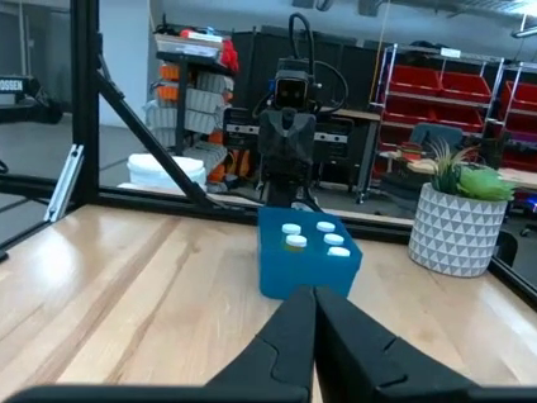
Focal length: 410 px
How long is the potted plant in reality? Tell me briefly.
17.6 cm.
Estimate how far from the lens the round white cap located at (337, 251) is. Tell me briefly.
Around 50.4 cm.
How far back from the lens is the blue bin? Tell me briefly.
Estimated at 48.4 cm.
